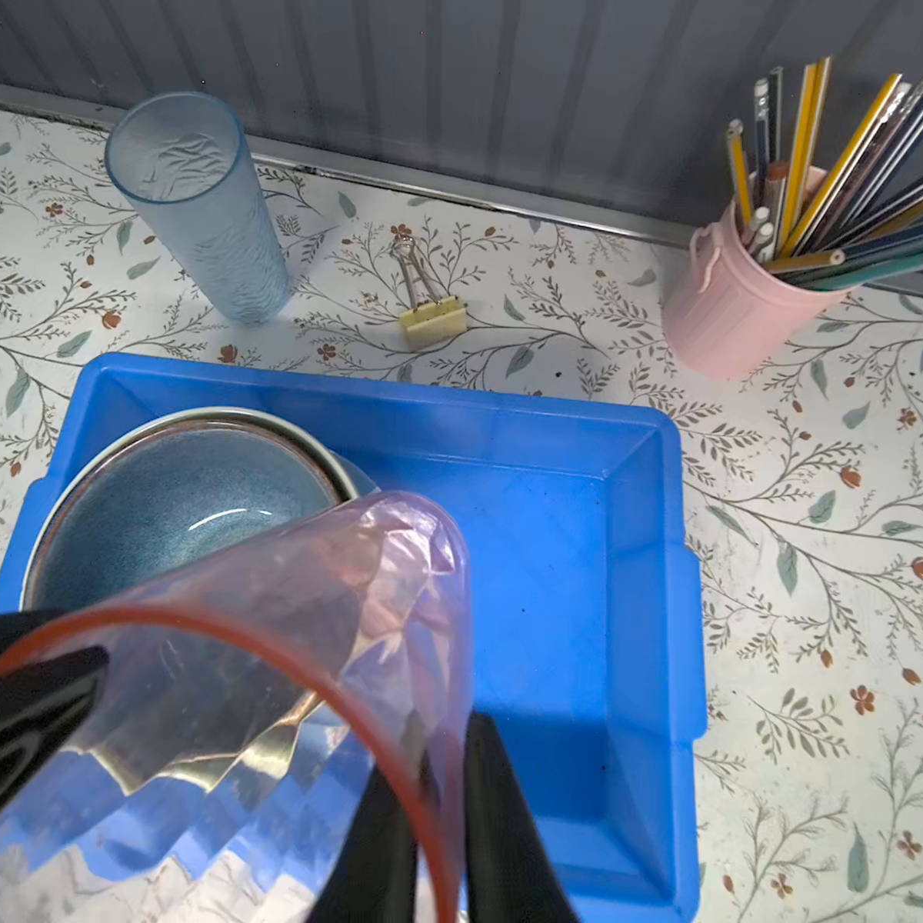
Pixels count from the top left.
Q1. If the blue tumbler @ column 203, row 209 is towed to the left on screen, is it being pulled toward the binder clip @ column 430, row 317?
A1. no

Q2. If the binder clip @ column 430, row 317 tows the blue tumbler @ column 203, row 209 behind it, which way is the pair heading in the image, right or left?
A2. right

